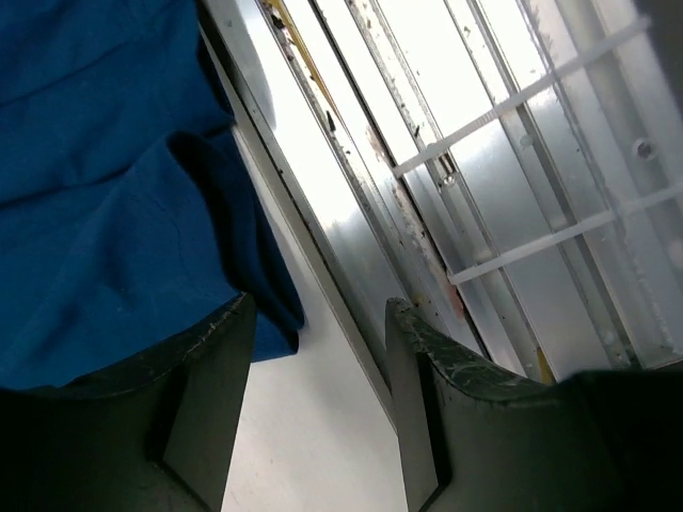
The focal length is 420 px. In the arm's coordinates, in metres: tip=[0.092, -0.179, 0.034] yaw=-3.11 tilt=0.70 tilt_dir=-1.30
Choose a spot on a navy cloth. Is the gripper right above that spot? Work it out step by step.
Navy cloth: pixel (133, 226)
Spot straight below the gripper: (335, 286)
Gap right in the image ≈ -0.079 m
Gap up in the image ≈ 0.027 m
Image right, in the arm's axes = (cos(yaw), sin(yaw)) = (cos(-3.11), sin(-3.11)) = (-1.000, -0.032)
Image up, in the arm's axes = (-sin(yaw), cos(yaw)) = (0.032, -1.000)
Move = gap right × image right + gap up × image up = -0.079 × (-1.000, -0.032) + 0.027 × (0.032, -1.000) = (0.080, -0.024) m
New position = tip + move = (0.092, -0.179) + (0.080, -0.024) = (0.172, -0.203) m
Length of the move = √(0.080² + (-0.024)²) = 0.084 m
Lined up (within 0.02 m)? 0.084 ≥ 0.02, so no
